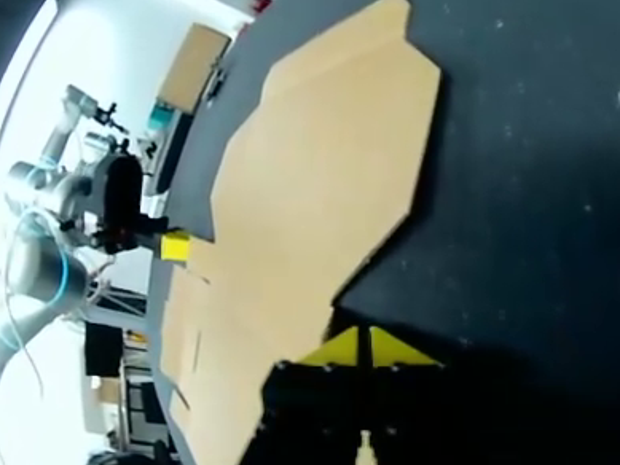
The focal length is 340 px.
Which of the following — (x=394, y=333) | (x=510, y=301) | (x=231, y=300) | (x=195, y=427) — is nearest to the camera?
(x=510, y=301)

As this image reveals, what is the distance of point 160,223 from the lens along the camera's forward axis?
1.256 feet

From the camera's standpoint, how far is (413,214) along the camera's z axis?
0.386 feet

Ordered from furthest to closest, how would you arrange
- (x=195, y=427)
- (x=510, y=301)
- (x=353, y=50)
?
(x=195, y=427)
(x=353, y=50)
(x=510, y=301)

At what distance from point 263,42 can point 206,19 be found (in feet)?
10.71

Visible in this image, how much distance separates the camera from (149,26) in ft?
8.55

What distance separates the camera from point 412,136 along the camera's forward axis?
0.405ft

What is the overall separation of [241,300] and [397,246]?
0.14 metres

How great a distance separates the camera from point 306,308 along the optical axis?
0.520 ft

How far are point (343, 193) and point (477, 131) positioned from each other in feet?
0.23

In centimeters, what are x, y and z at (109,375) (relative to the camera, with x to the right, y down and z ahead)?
(-131.3, 92.1, 171.8)

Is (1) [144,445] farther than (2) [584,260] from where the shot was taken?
Yes

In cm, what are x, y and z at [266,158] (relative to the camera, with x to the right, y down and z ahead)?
(-3.4, -5.6, 24.9)

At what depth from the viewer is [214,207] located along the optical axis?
336mm

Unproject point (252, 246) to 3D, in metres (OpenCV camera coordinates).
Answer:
(-0.040, 0.010, 0.230)

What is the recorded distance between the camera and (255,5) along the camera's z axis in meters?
2.88

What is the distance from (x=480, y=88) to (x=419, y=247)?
63mm

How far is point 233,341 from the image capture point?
22.6cm

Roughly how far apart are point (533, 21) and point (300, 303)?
16.3cm

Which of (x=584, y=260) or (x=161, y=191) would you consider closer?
(x=584, y=260)

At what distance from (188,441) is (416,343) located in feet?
1.00

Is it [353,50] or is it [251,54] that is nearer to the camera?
[353,50]

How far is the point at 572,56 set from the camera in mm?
70
